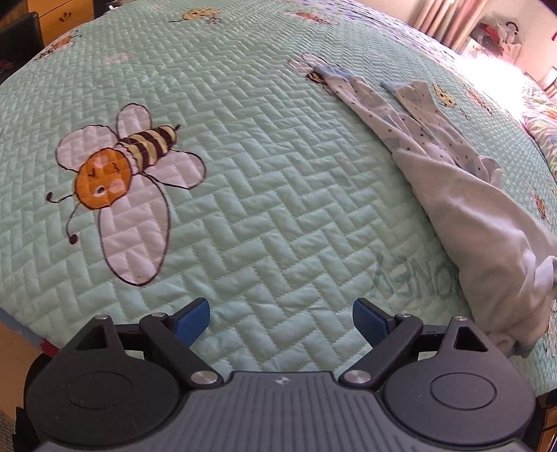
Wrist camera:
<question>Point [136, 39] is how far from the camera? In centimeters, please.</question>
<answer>30.1cm</answer>
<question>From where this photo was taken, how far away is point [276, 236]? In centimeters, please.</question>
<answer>19.1cm</answer>
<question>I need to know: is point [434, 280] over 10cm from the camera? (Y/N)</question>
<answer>Y</answer>
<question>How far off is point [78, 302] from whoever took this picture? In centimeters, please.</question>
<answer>13.2cm</answer>
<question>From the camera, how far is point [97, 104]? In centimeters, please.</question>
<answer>21.5cm</answer>
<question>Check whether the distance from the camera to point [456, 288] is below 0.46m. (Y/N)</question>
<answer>Y</answer>
